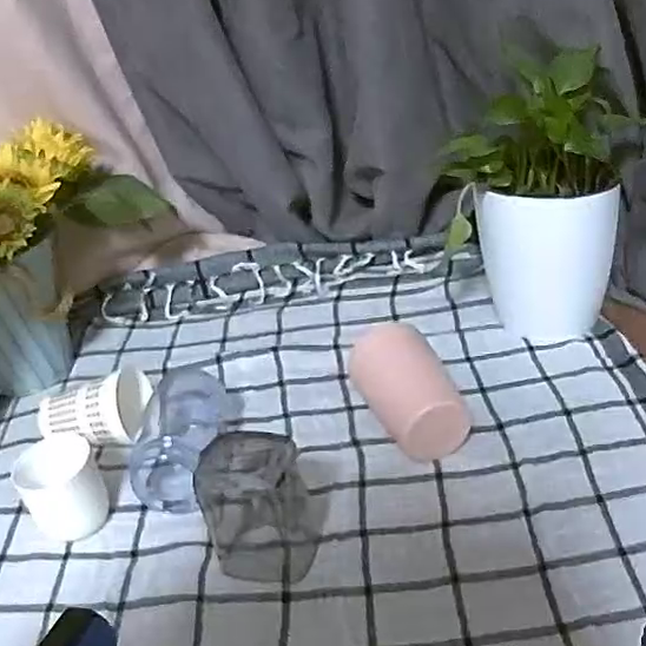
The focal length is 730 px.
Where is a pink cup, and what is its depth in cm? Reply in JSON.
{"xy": [396, 368], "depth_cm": 57.4}
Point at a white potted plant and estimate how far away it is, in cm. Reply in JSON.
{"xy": [546, 150], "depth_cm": 60.4}
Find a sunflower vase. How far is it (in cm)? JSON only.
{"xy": [15, 331], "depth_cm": 67.6}
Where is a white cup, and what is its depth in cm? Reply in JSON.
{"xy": [55, 475], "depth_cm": 53.7}
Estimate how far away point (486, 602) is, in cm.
45.0
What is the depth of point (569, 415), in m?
0.592
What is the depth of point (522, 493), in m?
0.527
